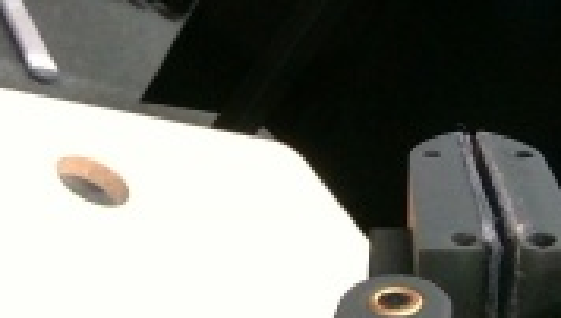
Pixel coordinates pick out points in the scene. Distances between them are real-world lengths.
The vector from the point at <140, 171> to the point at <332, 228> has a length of 17cm.
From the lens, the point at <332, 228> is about 59cm away.
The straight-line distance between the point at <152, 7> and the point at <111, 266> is 238cm.
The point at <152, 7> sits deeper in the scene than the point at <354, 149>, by 99cm.
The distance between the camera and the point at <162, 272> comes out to 43cm.
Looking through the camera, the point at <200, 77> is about 170cm away.
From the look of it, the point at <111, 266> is 41cm from the camera.
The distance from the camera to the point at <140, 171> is 50cm.
